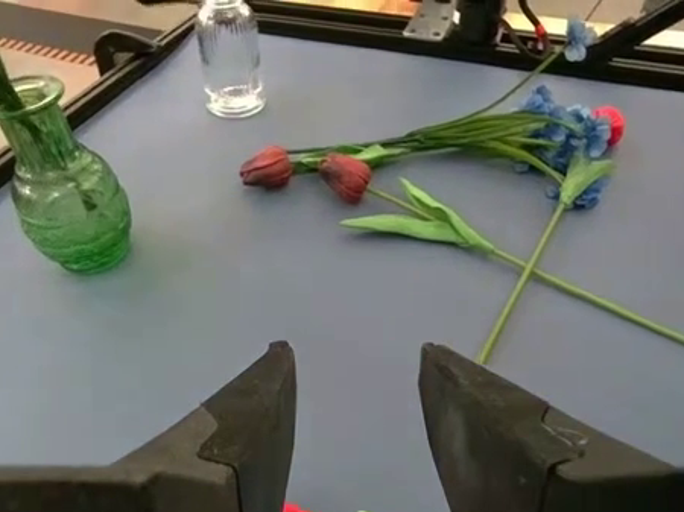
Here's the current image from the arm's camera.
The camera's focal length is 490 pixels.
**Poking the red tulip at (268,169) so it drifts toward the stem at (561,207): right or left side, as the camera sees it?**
Left.

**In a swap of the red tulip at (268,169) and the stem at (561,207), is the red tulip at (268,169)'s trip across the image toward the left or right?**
Right.

